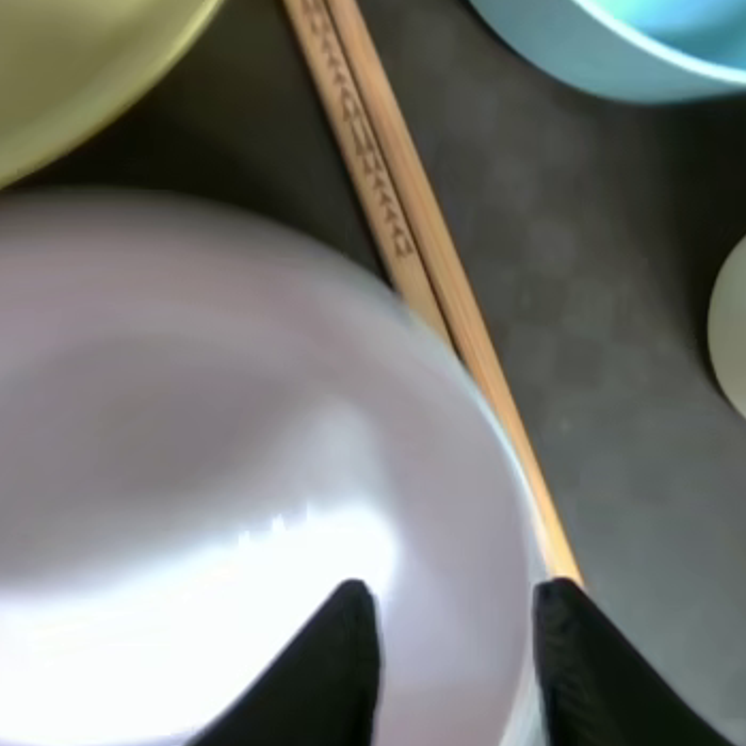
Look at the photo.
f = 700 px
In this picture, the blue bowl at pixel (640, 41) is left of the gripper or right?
Right

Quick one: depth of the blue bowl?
11.3 cm

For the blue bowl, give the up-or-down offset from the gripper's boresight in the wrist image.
7.1 cm up

